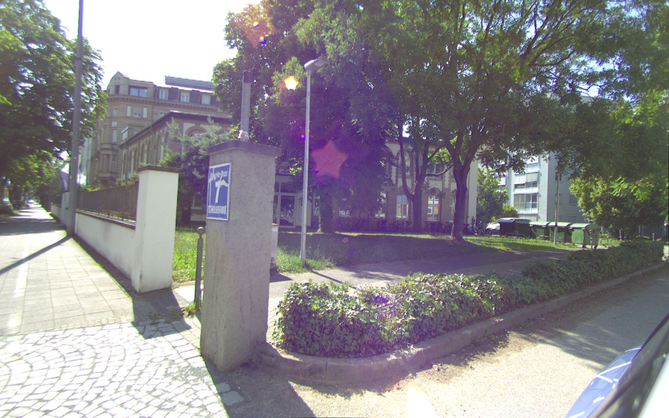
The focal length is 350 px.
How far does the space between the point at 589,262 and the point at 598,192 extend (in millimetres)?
33932

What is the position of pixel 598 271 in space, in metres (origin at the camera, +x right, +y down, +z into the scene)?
(5.99, 1.42, 7.73)

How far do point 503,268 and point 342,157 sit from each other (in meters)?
6.92

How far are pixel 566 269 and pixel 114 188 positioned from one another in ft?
34.0

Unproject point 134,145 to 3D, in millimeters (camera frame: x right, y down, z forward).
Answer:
(-19829, -5839, 35136)

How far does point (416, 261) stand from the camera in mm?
9801

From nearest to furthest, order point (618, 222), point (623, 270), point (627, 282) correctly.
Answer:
point (627, 282), point (623, 270), point (618, 222)

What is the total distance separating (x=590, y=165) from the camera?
10.7 metres

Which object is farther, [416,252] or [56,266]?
[416,252]

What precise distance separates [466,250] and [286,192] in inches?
593

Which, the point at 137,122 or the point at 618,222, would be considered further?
the point at 137,122

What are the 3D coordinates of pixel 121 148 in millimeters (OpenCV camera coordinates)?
(-24020, -6304, 39919)

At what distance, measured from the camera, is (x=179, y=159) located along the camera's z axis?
1967 centimetres

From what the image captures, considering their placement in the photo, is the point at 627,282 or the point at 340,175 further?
the point at 340,175

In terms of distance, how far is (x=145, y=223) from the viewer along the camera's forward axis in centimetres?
534

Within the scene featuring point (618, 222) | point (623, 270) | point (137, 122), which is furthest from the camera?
point (137, 122)

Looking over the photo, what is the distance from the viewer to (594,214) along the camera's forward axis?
3538 centimetres

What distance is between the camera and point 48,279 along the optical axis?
20.3 feet

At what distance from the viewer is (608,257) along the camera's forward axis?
8350mm

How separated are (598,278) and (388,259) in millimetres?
4798

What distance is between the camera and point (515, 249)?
14.4 m

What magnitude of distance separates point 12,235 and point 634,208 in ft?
149

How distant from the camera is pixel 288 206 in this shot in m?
32.0
